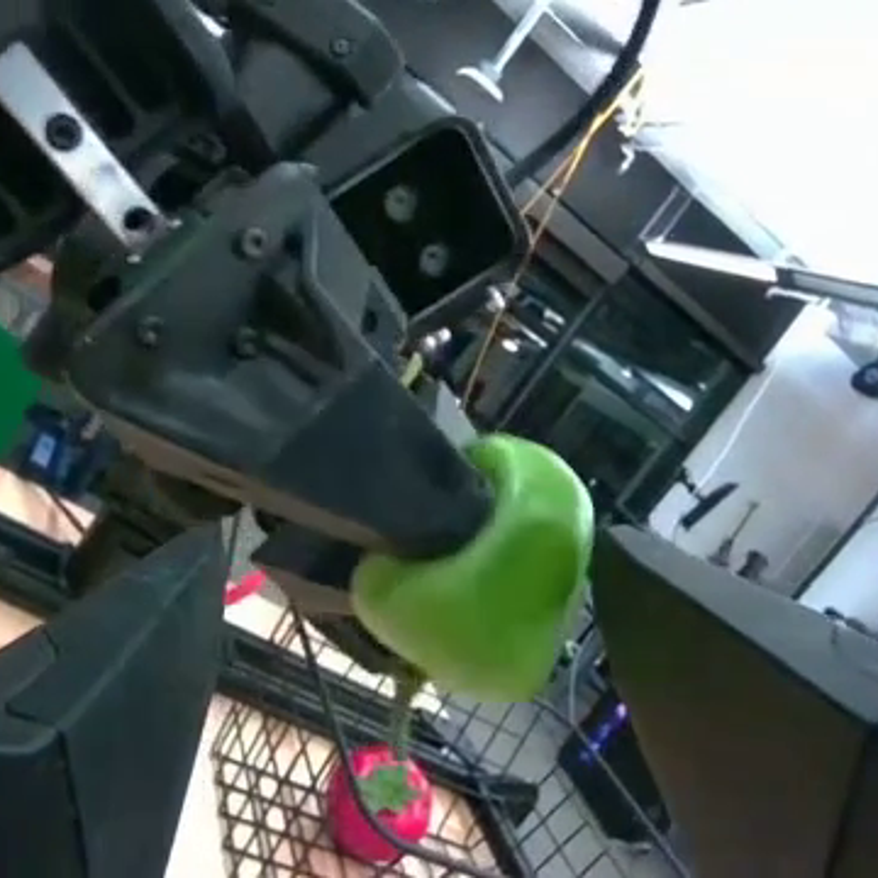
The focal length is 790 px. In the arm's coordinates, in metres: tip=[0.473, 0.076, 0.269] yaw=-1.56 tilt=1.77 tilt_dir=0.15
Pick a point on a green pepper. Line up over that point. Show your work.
Green pepper: at (518, 574)
Where the gripper would land: (432, 571)
Gap right in the picture ~ 0.008 m
Gap up in the picture ~ -0.005 m
Picture right, in the arm's axes = (cos(yaw), sin(yaw)) = (cos(-1.56), sin(-1.56)) = (0.011, -1.000)
Picture up, in the arm's axes = (-sin(yaw), cos(yaw)) = (1.000, 0.011)
Move = gap right * picture right + gap up * picture up = 0.008 * (0.011, -1.000) + (-0.005) * (1.000, 0.011) = (-0.005, -0.008) m
New position = tip + move = (0.473, 0.076) + (-0.005, -0.008) = (0.468, 0.068) m
Distance to move = sqrt((-0.005)**2 + (-0.008)**2) = 0.009 m
Already lined up (within 0.02 m)? 0.009 < 0.02, so yes
